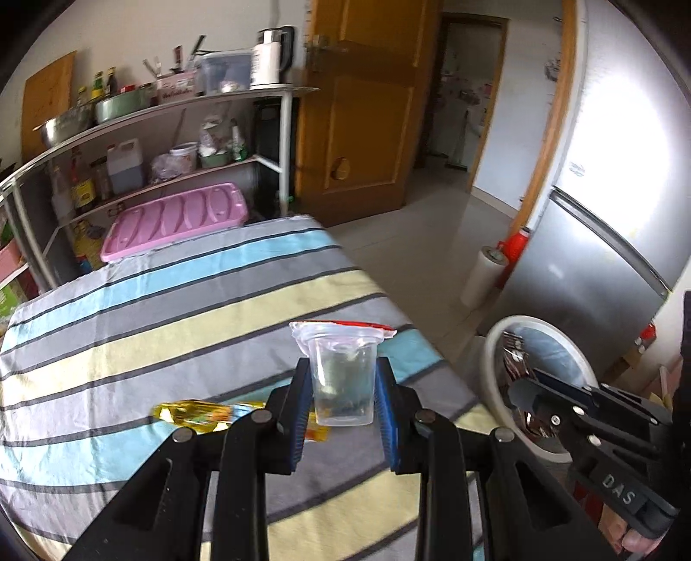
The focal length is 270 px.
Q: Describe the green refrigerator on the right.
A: It's silver-grey, not green.
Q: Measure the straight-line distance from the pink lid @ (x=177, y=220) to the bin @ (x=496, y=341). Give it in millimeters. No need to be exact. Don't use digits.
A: nine hundred twenty-six millimetres
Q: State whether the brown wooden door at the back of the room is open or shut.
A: The brown wooden door is open.
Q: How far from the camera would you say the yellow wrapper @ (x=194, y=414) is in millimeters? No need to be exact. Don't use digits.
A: one hundred fifty-six millimetres
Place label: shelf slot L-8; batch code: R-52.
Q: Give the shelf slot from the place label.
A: Shelf slot L-8
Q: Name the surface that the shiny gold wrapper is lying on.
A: The striped tablecloth
